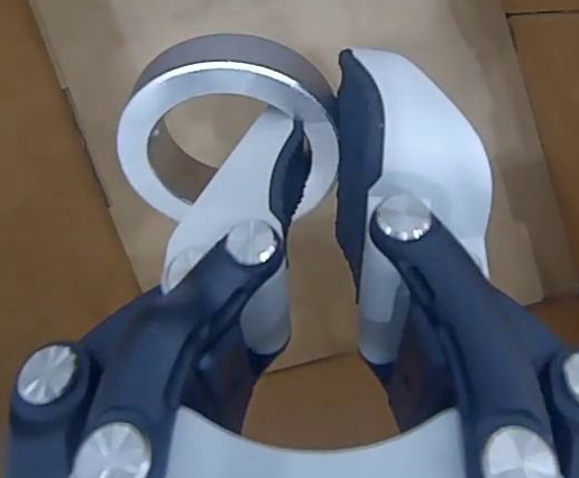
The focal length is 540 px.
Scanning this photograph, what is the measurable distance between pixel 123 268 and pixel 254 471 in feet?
0.763

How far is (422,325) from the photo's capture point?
82 mm

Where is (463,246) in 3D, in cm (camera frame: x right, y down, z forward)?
(2.7, 0.1, 8.5)

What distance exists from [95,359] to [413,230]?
49 mm

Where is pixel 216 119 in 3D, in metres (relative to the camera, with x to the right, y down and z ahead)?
(-0.038, -0.058, 0.261)

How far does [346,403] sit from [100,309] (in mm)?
119

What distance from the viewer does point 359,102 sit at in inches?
3.90

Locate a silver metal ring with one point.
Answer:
(138, 137)

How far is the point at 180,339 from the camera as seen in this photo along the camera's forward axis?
7.9cm

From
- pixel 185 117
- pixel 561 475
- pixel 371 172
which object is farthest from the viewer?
pixel 185 117

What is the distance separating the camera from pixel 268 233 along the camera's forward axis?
0.089m

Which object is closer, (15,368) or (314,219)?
(15,368)

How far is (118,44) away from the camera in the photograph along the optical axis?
25.1 cm

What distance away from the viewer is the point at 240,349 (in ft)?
0.293

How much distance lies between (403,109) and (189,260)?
0.147ft

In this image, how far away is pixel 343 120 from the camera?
107 mm

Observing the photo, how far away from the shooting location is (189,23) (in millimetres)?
244

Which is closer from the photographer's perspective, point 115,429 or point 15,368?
point 115,429
